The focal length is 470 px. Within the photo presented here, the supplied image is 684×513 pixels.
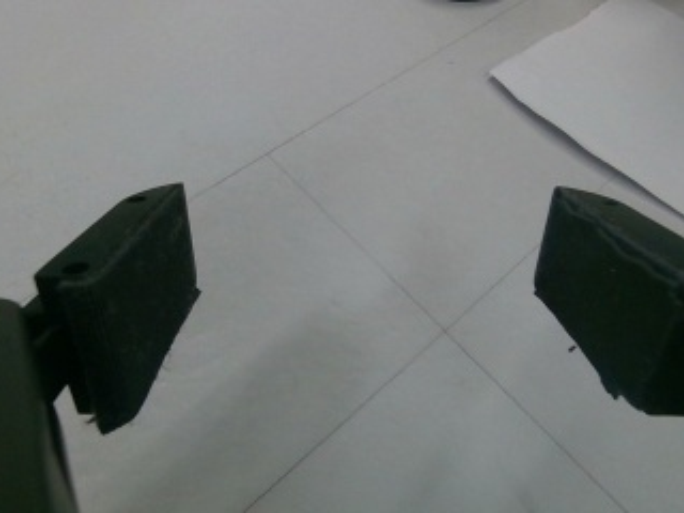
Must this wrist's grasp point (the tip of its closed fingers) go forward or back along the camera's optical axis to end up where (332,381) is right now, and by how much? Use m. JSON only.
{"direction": "forward", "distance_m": 0.028}

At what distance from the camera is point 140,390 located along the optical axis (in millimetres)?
81

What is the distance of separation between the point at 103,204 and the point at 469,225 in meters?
0.13

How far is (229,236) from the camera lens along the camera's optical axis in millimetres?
159

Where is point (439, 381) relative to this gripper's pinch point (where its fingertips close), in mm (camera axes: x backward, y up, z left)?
(-29, -41, -25)

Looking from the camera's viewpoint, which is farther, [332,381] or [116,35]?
[116,35]

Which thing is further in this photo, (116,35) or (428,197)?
(116,35)

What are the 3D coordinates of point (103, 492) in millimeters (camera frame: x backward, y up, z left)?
(-119, -62, 62)

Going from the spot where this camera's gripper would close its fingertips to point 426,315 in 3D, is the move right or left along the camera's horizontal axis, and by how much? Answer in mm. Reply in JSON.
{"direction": "right", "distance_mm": 23}

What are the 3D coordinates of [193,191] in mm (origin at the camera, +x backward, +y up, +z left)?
(-168, 24, 54)

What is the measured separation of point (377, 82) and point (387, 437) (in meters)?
0.14

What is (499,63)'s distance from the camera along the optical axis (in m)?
0.21

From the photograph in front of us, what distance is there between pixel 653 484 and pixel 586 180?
10.4cm

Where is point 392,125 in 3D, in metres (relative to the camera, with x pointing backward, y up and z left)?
(-0.187, 0.053, -0.020)

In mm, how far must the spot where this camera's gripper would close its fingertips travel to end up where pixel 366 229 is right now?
55

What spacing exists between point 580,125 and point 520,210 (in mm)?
52

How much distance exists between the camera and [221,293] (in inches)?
5.85

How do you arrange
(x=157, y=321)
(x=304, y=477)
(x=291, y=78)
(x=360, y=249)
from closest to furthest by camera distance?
(x=157, y=321)
(x=304, y=477)
(x=360, y=249)
(x=291, y=78)

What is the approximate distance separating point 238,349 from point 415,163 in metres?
0.10

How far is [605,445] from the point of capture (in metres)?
0.13

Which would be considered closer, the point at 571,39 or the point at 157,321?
the point at 157,321

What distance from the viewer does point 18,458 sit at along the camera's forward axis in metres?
0.05

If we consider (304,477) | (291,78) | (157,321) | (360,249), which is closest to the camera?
(157,321)

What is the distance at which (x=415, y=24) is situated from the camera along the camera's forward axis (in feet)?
0.72

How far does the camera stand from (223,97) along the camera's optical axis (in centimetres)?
19.2

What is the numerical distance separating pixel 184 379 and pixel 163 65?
13.9 cm

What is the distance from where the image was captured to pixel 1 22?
0.690 feet
